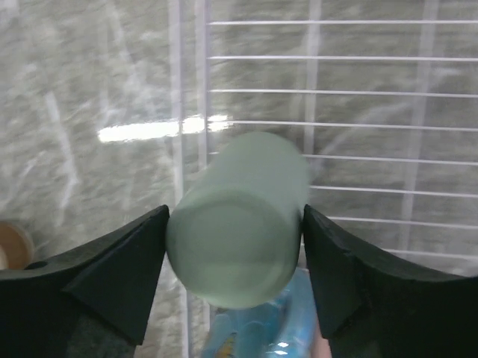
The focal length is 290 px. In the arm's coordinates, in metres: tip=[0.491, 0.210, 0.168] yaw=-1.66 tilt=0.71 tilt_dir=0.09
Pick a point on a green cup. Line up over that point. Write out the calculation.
Green cup: pixel (233, 236)
Going straight down, the gripper lands at: (234, 213)
Gap right in the picture ≈ 0.004 m
Gap up in the picture ≈ -0.004 m
Picture right, in the arm's axes = (cos(yaw), sin(yaw)) = (cos(-1.66), sin(-1.66)) = (-0.089, -0.996)
Picture up, in the arm's axes = (-sin(yaw), cos(yaw)) = (0.996, -0.089)
Move = gap right × picture right + gap up × picture up = 0.004 × (-0.089, -0.996) + (-0.004) × (0.996, -0.089) = (-0.004, -0.004) m
Target = tip + move = (0.491, 0.210) + (-0.004, -0.004) = (0.487, 0.206) m
Distance to move = √((-0.004)² + (-0.004)²) = 0.006 m
Lined up to begin with (within 0.02 m)? 0.006 < 0.02, so yes
